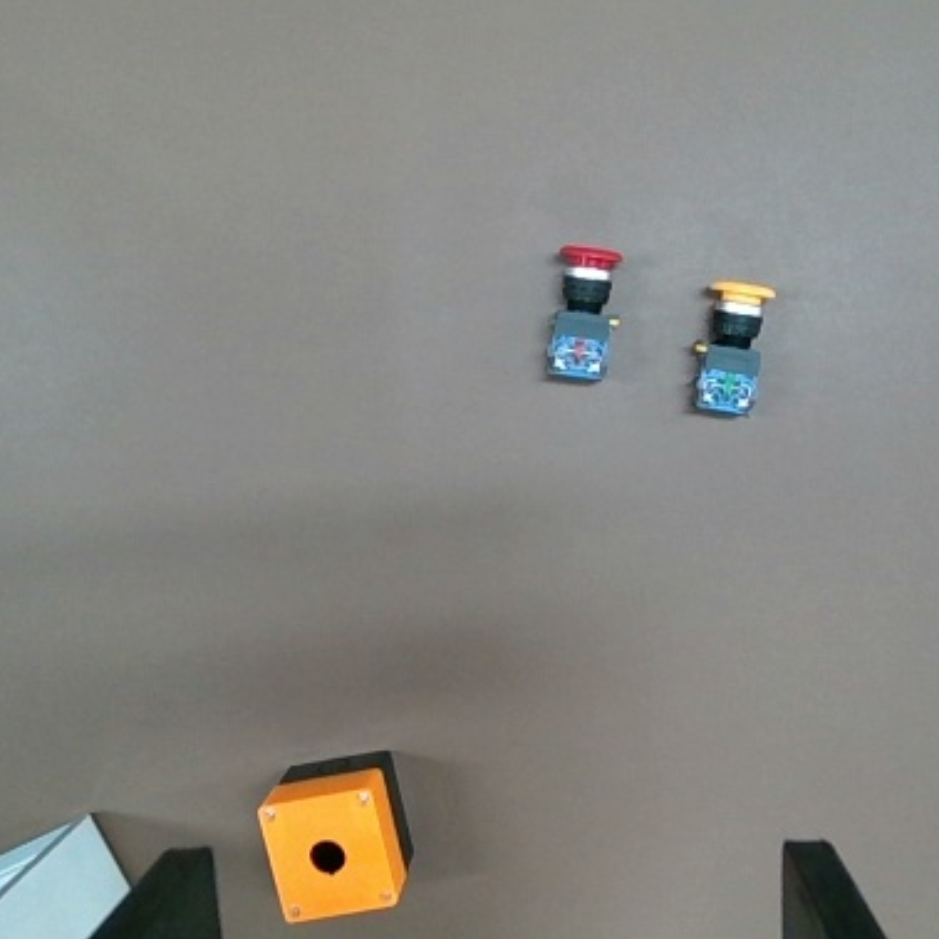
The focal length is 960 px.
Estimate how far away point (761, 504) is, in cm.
60.8
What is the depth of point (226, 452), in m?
0.610
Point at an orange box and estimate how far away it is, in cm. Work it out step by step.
Location: (335, 828)
Endpoints: (321, 761), (351, 912)
Span in pixels = √((351 − 321)² + (912 − 761)²) = 154 px
Physical span ≈ 9.5 cm
Distance = focal length × physical span ÷ span in pixels = 960 × 9.5 ÷ 154 = 59.2 cm
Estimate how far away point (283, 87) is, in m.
0.577
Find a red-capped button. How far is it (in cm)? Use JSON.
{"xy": [588, 258], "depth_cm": 56.4}
